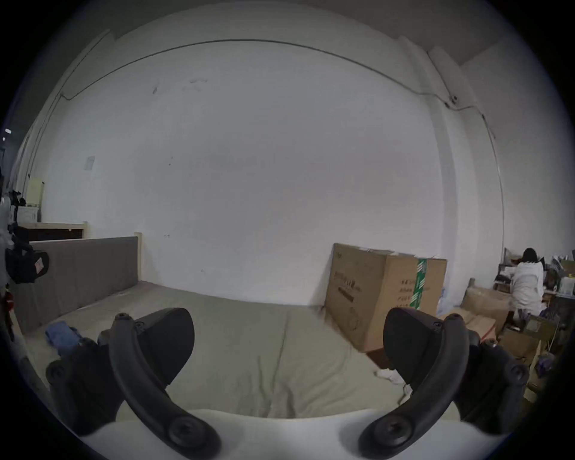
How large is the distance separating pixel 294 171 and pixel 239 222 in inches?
21.38

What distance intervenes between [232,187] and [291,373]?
1.15 metres

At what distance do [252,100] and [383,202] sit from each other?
4.682ft

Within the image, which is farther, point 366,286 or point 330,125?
point 330,125

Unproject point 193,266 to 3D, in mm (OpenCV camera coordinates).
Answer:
(-688, 265, 1104)

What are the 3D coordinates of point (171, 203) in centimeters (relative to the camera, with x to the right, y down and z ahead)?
(-86.9, -20.2, 107.9)

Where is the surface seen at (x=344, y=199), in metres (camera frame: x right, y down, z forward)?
(0.441, -0.236, 1.259)

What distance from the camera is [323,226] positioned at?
4.067ft

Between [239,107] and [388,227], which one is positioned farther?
[388,227]

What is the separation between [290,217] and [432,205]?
158.6 centimetres

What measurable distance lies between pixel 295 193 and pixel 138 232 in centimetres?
129.6

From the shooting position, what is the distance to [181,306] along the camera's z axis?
2.773ft

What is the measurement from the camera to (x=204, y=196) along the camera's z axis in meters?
1.12

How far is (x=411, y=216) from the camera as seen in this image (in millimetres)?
1361

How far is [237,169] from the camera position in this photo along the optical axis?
1.15 metres

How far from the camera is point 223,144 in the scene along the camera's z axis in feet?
3.71

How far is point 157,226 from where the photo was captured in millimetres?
1062

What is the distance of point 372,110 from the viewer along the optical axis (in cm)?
130.2

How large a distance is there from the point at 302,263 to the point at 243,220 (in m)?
0.52

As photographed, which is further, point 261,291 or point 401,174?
point 401,174

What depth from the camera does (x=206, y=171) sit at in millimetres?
1117
